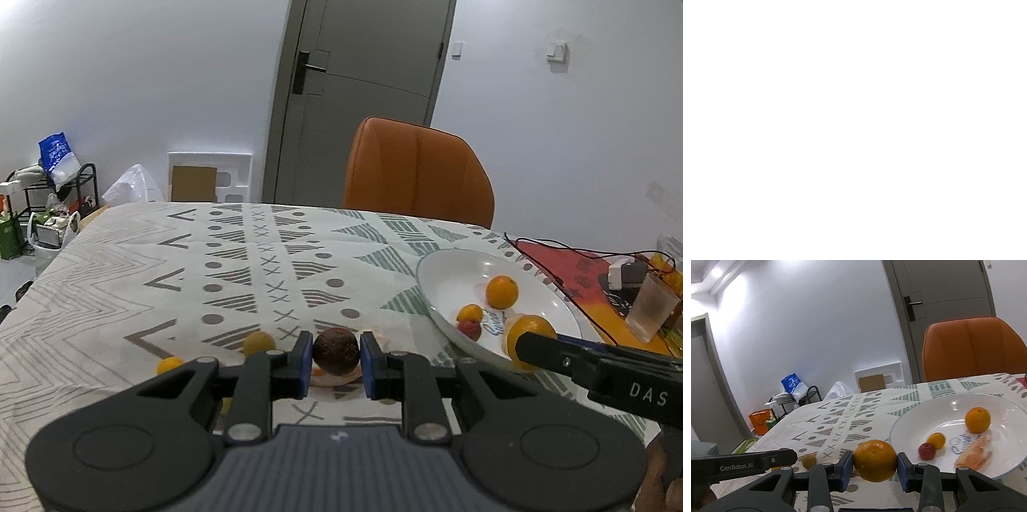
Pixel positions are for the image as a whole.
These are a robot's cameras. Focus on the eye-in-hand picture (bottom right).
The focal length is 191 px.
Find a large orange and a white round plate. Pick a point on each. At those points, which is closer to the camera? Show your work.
Large orange: at (875, 461), depth ≈ 12.1 cm
White round plate: at (1023, 453), depth ≈ 16.4 cm
Compare the depths: 12.1 < 16.4
Answer: large orange
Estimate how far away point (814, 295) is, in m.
1.548
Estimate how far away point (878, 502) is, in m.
0.211
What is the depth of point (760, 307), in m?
1.673
